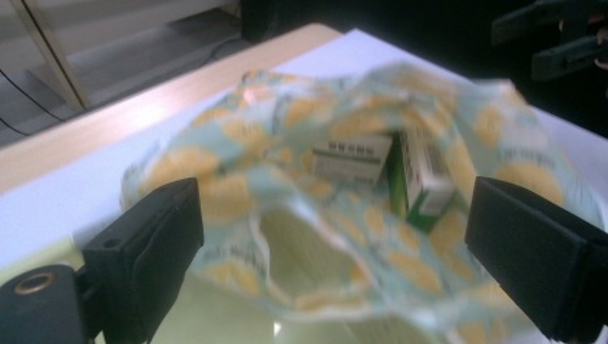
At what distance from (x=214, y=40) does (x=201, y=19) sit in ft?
0.976

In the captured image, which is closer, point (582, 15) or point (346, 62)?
point (582, 15)

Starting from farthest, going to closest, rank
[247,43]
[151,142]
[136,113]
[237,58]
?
[247,43], [237,58], [136,113], [151,142]

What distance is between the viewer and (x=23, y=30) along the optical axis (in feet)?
3.634

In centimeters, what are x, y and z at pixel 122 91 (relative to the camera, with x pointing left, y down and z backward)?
(88.4, -39.6, -150.4)

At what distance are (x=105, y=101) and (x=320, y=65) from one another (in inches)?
52.35

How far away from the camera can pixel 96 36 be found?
4.274ft

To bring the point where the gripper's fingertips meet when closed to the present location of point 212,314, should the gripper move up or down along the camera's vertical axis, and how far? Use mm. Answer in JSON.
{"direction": "down", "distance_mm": 111}

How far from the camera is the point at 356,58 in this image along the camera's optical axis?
551 millimetres

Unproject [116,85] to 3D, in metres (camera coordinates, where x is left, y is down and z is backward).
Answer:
(0.925, -0.430, -1.526)

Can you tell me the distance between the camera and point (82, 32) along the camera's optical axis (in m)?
1.254

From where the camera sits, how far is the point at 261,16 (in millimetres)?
1523

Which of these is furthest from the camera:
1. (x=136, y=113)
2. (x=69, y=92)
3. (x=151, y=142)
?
(x=69, y=92)

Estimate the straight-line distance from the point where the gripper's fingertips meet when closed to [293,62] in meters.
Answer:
0.456

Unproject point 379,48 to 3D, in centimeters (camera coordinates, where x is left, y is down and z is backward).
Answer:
(-14.0, -23.3, -58.2)

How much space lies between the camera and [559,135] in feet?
1.446

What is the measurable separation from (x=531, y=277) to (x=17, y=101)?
6.006 feet

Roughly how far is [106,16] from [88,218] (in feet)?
4.445

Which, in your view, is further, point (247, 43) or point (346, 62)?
point (247, 43)

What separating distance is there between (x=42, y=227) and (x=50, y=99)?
144.1cm

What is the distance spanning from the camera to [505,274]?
7.9cm

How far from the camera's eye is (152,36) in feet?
6.094

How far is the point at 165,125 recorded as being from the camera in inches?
15.76

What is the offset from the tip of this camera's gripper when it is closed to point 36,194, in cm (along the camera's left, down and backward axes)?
(28.3, 1.5, -20.2)

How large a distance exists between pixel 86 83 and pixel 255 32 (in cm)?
87.2

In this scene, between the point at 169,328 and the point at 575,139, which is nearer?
the point at 169,328

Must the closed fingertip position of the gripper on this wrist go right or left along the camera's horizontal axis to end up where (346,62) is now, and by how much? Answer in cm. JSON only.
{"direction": "right", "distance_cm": 6.3}
